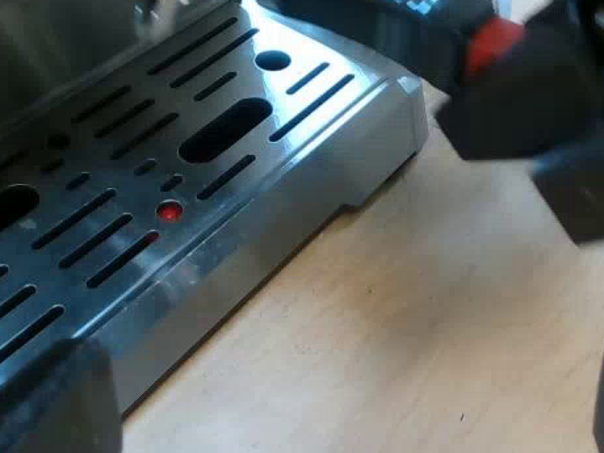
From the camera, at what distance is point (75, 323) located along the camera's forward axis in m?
0.30

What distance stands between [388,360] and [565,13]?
197 millimetres

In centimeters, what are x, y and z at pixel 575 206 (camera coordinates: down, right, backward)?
(-0.4, 6.1, -17.5)

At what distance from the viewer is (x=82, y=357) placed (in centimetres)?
10.9

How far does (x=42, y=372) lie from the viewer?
10.5 cm

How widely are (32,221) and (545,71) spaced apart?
0.716 feet

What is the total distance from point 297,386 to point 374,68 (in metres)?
0.17

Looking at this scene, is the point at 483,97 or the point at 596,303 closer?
the point at 483,97

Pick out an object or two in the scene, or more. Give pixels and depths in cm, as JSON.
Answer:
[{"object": "drip tray", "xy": [336, 147], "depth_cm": 37.4}, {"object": "pale wooden table", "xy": [428, 336], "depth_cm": 36.6}]

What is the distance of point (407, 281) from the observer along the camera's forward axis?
0.39m

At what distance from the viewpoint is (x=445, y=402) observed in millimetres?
344

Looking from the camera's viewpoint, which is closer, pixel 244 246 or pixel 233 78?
pixel 244 246

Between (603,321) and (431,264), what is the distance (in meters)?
0.09

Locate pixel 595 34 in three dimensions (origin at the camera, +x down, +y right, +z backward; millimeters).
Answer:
(-48, 73, -196)

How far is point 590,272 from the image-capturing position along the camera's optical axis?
1.299 ft

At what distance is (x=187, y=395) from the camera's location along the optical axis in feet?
1.13

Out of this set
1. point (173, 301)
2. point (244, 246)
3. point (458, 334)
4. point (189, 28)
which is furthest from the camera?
point (189, 28)

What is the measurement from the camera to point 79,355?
0.360 feet
